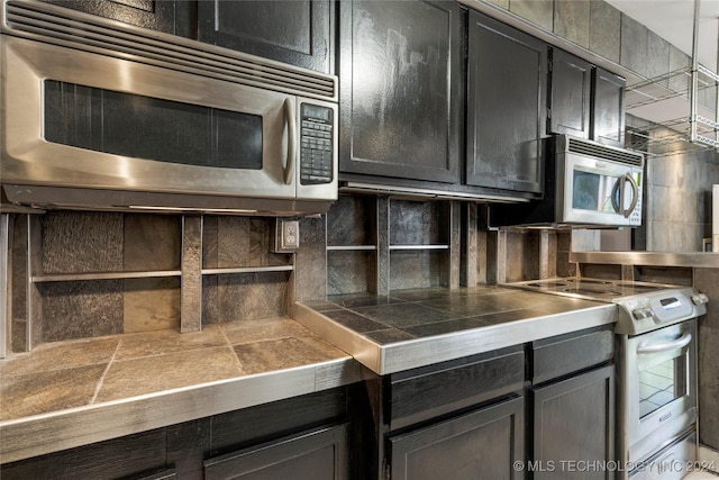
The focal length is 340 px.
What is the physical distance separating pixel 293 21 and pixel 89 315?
1.21 meters

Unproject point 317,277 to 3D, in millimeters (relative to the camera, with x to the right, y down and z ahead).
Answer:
(-187, 165, 1523)

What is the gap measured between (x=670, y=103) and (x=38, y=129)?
3838 millimetres

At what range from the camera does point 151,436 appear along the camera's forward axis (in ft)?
2.51

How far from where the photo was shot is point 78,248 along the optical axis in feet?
3.81

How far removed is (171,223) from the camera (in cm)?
129

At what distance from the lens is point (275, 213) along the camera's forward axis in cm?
125

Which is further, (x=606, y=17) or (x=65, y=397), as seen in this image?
(x=606, y=17)

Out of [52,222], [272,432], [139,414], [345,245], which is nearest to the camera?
[139,414]

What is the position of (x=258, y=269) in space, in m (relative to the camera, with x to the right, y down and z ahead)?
(-0.41, 0.12, 1.41)

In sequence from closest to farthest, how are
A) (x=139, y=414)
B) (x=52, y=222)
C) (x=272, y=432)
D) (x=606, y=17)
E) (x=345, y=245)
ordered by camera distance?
(x=139, y=414) < (x=272, y=432) < (x=52, y=222) < (x=345, y=245) < (x=606, y=17)

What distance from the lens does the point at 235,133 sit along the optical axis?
1.01 m

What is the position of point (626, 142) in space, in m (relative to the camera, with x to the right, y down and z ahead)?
(2.28, -0.84, 2.93)

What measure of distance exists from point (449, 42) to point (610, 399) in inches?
66.7

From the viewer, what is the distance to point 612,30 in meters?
2.06

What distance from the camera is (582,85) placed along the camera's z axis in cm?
195

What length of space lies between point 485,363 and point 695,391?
1731 mm

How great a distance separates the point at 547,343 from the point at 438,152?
2.83 feet

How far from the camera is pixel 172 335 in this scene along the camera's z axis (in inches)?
48.3

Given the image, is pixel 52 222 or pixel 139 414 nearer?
pixel 139 414

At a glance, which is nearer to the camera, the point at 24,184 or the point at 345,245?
the point at 24,184

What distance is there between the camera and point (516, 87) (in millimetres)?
1682

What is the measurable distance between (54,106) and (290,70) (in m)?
0.61
